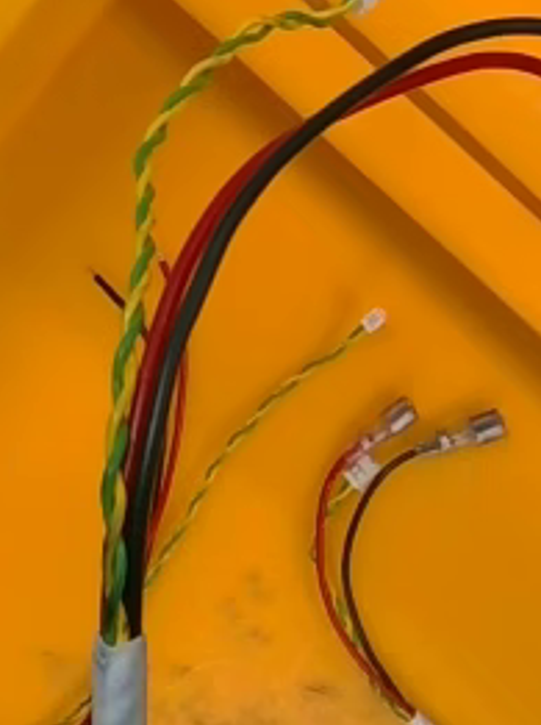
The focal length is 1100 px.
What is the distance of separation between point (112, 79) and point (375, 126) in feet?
0.286

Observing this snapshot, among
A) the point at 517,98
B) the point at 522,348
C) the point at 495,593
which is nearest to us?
the point at 517,98

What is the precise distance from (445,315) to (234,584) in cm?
9.2

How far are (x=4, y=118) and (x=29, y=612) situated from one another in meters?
0.137

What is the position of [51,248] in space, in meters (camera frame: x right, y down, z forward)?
(-0.055, -0.029, 0.272)

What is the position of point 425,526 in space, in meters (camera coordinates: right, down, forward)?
(0.039, 0.042, 0.294)

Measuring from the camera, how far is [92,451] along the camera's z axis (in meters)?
0.289

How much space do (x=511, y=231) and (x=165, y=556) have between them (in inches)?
5.51

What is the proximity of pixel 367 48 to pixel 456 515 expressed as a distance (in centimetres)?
13.9

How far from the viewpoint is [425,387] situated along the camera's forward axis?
11.09 inches

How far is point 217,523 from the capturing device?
29.5cm

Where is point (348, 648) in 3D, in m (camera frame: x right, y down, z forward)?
(0.020, 0.076, 0.304)

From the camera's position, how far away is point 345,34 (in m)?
0.195

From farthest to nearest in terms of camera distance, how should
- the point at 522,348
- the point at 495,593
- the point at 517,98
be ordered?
the point at 495,593 → the point at 522,348 → the point at 517,98

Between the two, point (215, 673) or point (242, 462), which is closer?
point (242, 462)

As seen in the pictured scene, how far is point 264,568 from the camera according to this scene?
0.299 m

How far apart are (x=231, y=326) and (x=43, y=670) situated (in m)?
0.116

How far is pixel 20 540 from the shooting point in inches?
11.74

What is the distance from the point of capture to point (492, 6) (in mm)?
254

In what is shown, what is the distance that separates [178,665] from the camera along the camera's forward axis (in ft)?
1.014

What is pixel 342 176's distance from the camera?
0.265m

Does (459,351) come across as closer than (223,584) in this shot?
Yes

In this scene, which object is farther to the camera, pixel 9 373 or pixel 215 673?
pixel 215 673
